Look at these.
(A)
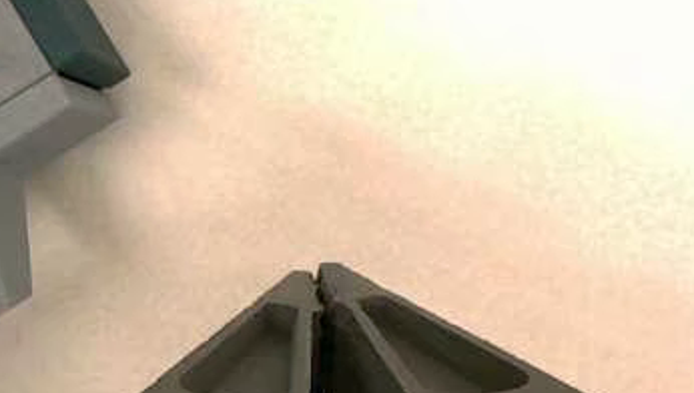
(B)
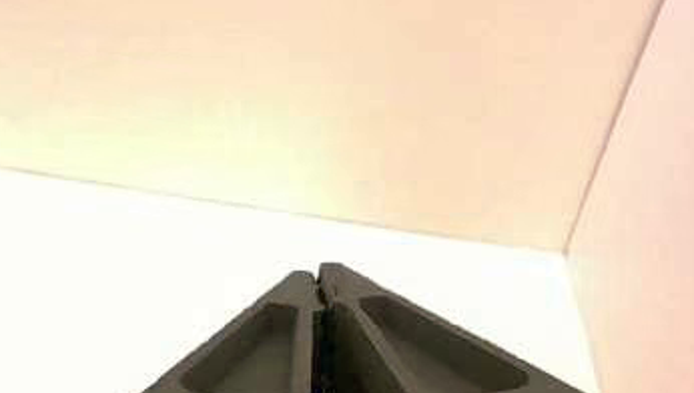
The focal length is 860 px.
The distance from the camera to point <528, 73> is 0.725 metres.
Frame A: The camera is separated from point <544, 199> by 0.318 metres.
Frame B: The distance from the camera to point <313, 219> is 0.812 metres.
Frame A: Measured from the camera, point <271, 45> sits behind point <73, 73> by 0.072 metres.
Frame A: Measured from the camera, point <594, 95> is 0.318 metres away.
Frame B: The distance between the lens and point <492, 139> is 0.762 metres.
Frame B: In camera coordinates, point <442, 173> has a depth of 0.784 metres.
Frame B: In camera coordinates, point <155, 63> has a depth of 0.725 metres.
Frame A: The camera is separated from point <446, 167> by 0.314 metres.
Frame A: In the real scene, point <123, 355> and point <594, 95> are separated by 0.195 metres, point to point.
